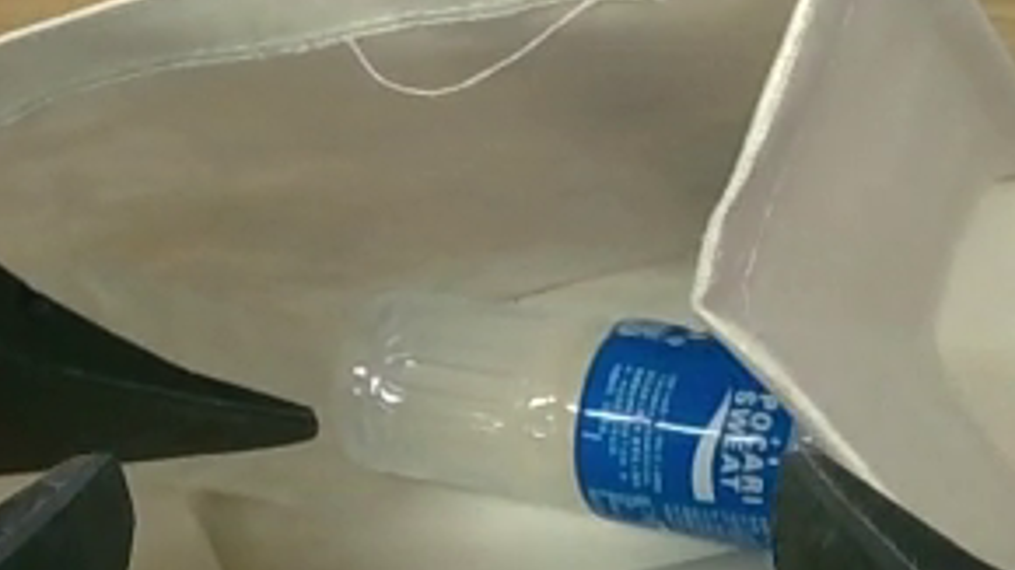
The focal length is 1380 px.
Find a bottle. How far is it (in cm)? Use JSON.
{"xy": [635, 421], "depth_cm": 41.5}
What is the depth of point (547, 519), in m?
0.491
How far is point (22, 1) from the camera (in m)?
0.683
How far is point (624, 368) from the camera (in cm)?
42.3
